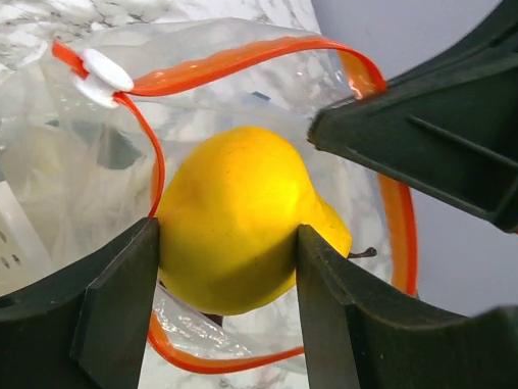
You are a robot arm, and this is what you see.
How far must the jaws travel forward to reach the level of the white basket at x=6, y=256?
1.2 inches
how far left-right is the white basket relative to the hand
Left 5.0 inches
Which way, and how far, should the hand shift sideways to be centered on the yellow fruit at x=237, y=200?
Right 0.2 inches
